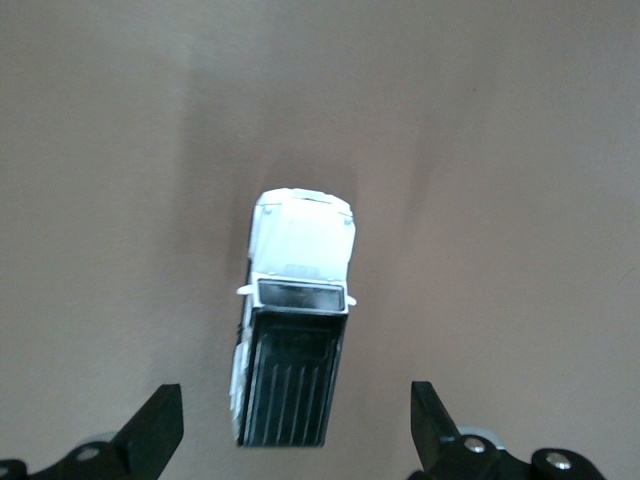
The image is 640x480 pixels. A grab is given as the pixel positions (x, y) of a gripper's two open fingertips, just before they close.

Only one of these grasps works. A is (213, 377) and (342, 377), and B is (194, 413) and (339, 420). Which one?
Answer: A

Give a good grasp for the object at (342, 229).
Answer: [[213, 299], [352, 314]]

